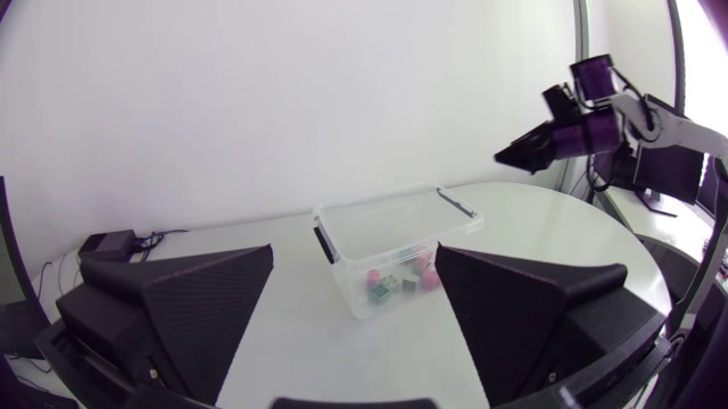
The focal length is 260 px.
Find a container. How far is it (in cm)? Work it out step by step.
Position in the image: (380, 232)
Edges: (387, 192), (424, 293)
Size in the image = √((424 - 387)² + (293 - 192)²) = 108 px
Real size ≈ 22.7 cm
Depth = focal length × real size / size in the image = 260 × 22.7 / 108 = 54.6 cm
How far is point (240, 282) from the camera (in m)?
0.075
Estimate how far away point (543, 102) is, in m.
0.940
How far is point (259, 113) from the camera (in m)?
0.648
